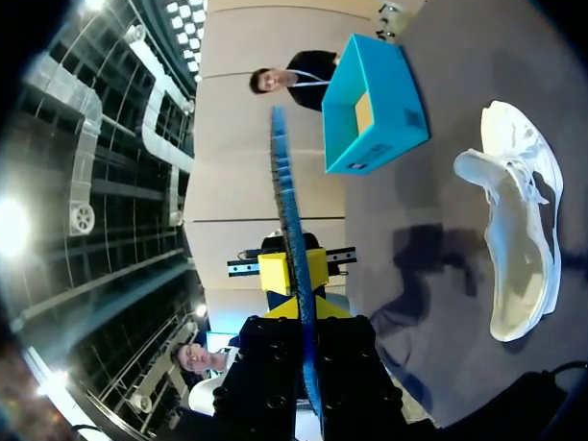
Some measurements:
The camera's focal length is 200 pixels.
What's the depth of the spot at (359, 276) in this frame (cm)?
Answer: That's 74 cm.
What's the depth of the spot at (223, 321) in this frame (cm)?
Answer: That's 180 cm.
What's the depth of the spot at (235, 239) in this frame (cm)?
Answer: That's 167 cm.
What's the depth of the spot at (352, 213) in this frame (cm)?
Answer: That's 82 cm.
What's the depth of the spot at (285, 96) in this frame (cm)?
Answer: That's 162 cm.
What's the depth of the spot at (193, 295) in this frame (cm)?
Answer: That's 672 cm.
dist the spot at (285, 96) to the spot at (223, 321) (cm)?
Answer: I get 227 cm.
Calculate the distance from the spot at (352, 213) to the spot at (359, 276). I need it in cm.
Answer: Best guess: 26 cm.
